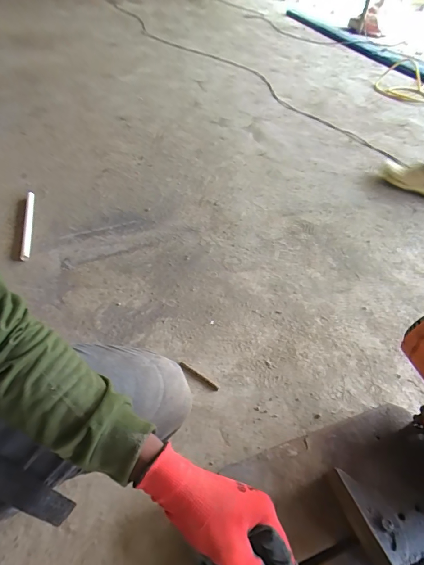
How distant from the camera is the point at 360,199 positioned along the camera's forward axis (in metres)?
1.255

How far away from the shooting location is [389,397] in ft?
2.513

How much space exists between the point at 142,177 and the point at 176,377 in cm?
101.7

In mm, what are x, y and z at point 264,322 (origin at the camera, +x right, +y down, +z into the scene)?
(137, 105, 880)

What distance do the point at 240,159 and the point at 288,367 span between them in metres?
0.951

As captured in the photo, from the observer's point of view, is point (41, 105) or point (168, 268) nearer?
point (168, 268)

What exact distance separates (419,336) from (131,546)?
0.558 m

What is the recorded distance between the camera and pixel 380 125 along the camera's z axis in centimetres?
171.0

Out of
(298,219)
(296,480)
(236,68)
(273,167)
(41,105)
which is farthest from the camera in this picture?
(236,68)

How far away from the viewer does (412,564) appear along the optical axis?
50.7 centimetres

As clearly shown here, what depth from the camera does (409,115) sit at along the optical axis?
1.836m

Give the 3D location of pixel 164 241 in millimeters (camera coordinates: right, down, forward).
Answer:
(-151, -130, 1064)

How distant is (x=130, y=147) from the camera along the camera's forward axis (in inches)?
57.19

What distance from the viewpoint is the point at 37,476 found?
38.3 centimetres

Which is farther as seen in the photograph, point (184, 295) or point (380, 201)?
point (380, 201)

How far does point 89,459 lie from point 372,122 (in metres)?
1.865

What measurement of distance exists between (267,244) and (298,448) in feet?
2.089

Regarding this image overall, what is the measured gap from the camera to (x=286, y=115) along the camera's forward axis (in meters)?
1.732

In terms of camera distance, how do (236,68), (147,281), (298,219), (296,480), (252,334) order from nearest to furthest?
1. (296,480)
2. (252,334)
3. (147,281)
4. (298,219)
5. (236,68)

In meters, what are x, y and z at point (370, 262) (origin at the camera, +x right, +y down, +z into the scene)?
(0.497, -0.062, 1.055)

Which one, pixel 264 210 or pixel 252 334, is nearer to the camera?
pixel 252 334

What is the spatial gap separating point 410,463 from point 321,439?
0.153 m

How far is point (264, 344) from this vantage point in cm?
83.4
